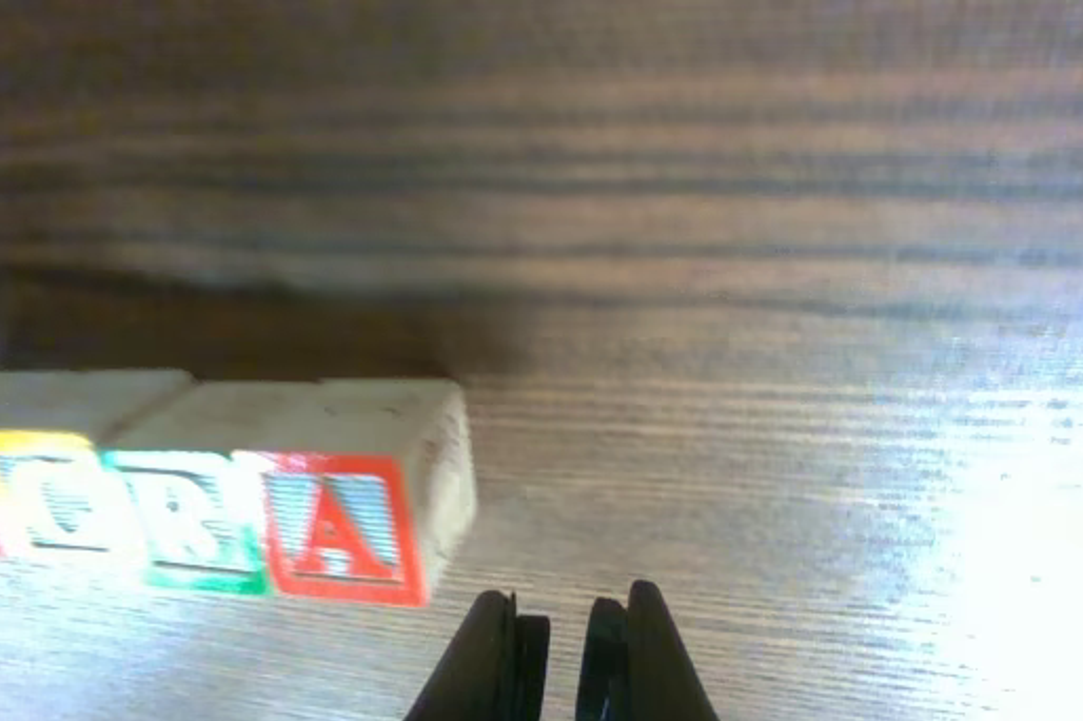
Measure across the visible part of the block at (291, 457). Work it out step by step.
True size ≈ 4.0 cm
Endpoints: (291, 384), (291, 593)
Apparent size = 593 − 384 = 209 px
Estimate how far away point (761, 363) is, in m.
0.118
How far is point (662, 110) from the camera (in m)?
0.107
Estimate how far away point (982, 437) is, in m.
0.114
